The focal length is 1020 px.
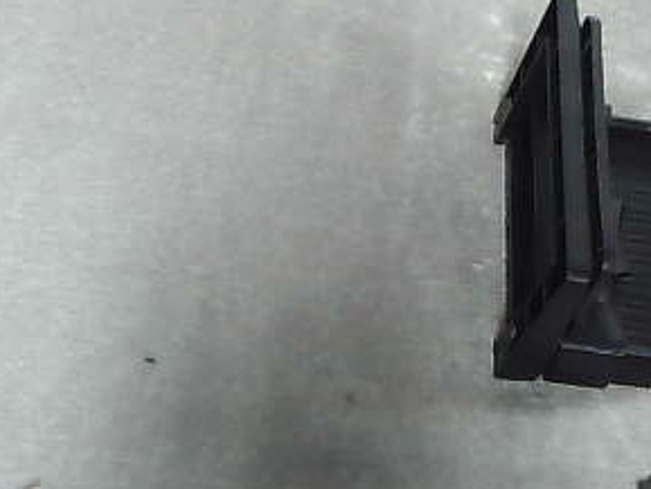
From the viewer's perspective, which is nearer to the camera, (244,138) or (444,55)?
(244,138)

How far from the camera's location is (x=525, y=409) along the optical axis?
1.225ft

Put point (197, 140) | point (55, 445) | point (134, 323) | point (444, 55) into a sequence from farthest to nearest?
1. point (444, 55)
2. point (197, 140)
3. point (134, 323)
4. point (55, 445)

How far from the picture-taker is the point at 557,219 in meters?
0.33

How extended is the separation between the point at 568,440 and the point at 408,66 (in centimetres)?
17.5

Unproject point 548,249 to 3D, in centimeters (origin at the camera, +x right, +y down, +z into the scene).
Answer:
(7.4, 0.2, 33.9)

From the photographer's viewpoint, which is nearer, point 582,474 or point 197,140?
point 582,474

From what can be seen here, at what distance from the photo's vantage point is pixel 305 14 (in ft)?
1.49

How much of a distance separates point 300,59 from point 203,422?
168mm

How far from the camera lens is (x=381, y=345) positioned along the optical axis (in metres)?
0.38

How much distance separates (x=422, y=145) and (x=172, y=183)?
0.10 m

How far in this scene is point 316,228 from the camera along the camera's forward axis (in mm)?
399

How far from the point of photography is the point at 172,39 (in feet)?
1.43

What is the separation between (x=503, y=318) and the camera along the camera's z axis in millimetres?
390

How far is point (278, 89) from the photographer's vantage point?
1.413 feet

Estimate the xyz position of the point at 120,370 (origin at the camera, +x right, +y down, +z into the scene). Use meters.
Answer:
(-0.072, 0.045, 0.361)

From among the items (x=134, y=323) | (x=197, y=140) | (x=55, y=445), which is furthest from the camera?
(x=197, y=140)

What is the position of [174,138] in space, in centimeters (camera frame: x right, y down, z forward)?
(-6.0, -4.2, 41.2)

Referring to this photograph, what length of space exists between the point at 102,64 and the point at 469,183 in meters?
0.16

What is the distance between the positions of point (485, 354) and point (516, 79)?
0.12 meters

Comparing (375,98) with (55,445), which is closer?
(55,445)

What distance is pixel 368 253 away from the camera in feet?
1.30

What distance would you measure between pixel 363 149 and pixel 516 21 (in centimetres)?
10.6
